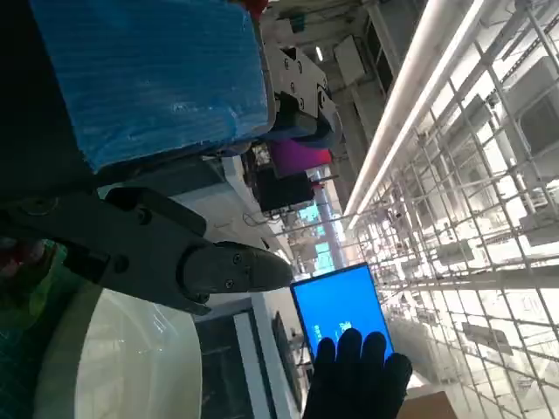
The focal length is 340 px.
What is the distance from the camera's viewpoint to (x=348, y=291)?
1488mm

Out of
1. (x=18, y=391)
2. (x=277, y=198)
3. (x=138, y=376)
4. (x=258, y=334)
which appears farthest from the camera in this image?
(x=277, y=198)

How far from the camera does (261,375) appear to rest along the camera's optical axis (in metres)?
1.40

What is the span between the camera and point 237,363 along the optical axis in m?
1.57

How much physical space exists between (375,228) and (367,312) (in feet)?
15.59

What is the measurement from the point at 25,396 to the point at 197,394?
0.778ft

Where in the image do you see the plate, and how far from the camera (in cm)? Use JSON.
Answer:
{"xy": [122, 366], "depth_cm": 36.8}

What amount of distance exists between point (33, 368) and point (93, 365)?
6.4 centimetres

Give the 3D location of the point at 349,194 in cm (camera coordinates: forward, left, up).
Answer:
(607.9, -126.6, 31.0)

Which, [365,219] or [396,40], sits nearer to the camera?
[396,40]

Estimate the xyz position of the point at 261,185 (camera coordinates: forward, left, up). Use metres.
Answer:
(2.826, 0.138, 0.216)

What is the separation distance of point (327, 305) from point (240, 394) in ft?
1.88

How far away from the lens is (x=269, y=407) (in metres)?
1.38

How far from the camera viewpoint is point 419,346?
5.86 meters

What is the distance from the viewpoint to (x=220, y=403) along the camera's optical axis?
5.083 ft

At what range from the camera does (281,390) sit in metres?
1.37

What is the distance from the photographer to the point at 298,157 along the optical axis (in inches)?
111.20

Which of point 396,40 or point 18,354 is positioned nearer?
point 18,354
